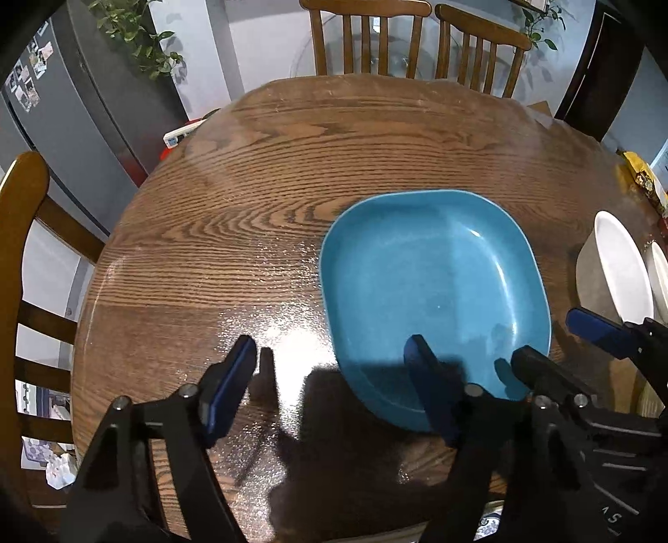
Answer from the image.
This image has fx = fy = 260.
Please tell me whether point column 332, row 397 or point column 180, row 229 is farther from the camera. Format: JSON
=> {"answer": "point column 180, row 229"}
distance from point column 180, row 229 to point column 466, row 115, in mm? Format: JSON
=> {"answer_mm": 331}
For this image, determine the depth of point column 549, row 189. Report lengths in mm. Format: JSON
=> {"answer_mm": 191}
Where along the depth axis is point column 466, row 115, counting from the camera, in mm? Format: JSON
=> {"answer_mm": 242}
Estimate the true distance between point column 332, row 397 and point column 276, row 484. Report lengths in mm. Format: JSON
=> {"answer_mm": 61}
